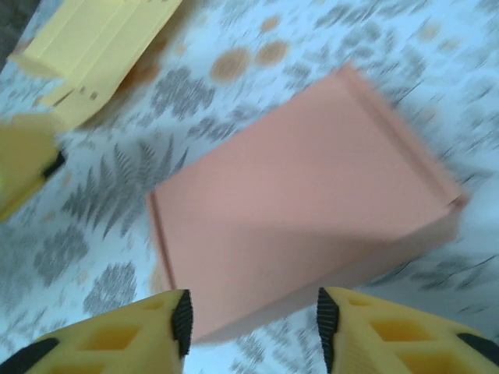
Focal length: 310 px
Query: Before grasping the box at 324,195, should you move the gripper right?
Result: yep
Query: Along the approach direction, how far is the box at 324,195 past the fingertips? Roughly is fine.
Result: That'd be 7cm.
